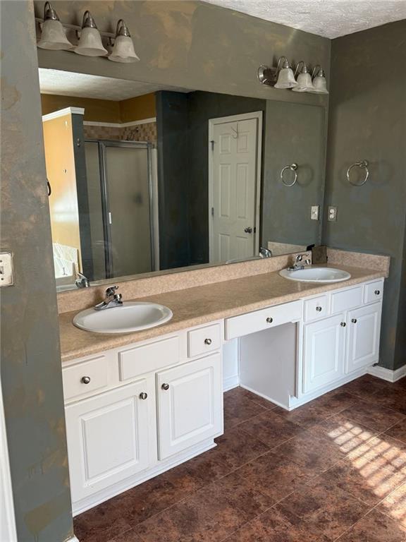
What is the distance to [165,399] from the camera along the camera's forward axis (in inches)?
84.3

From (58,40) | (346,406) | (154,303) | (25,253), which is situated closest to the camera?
(25,253)

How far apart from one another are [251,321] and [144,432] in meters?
0.79

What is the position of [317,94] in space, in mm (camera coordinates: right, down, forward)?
(842, -1293, 3334)

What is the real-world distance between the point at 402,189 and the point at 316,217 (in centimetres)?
67

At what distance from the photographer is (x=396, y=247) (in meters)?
3.15

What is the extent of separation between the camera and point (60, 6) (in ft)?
6.70

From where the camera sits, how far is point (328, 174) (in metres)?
3.50

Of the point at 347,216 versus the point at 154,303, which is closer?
the point at 154,303

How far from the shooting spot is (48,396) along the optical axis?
162cm

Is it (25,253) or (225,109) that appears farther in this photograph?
(225,109)

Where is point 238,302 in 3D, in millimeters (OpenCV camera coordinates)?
(192, 169, 2441)

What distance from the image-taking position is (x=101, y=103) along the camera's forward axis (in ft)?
7.54

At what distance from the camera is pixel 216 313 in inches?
88.7

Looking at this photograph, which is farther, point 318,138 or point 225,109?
point 318,138

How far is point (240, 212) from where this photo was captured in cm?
301

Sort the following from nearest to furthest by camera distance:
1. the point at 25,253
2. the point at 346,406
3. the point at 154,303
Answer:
the point at 25,253
the point at 154,303
the point at 346,406

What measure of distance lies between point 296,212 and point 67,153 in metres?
1.81

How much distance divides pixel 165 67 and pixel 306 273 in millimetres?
1659

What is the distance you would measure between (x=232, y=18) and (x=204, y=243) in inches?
52.6

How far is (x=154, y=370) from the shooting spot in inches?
81.7

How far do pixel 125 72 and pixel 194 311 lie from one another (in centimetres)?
127

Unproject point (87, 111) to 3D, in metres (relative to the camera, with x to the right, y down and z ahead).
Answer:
(-0.58, -0.80, 2.27)
